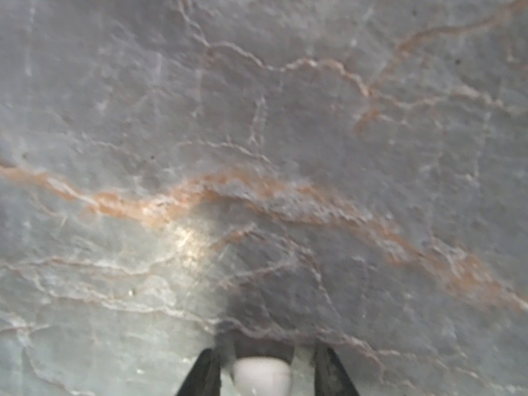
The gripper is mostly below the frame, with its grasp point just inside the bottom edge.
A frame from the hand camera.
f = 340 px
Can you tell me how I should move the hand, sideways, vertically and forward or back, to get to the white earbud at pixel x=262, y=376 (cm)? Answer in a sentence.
It needs 0.1 centimetres to the left, 0.1 centimetres down and 0.1 centimetres back.
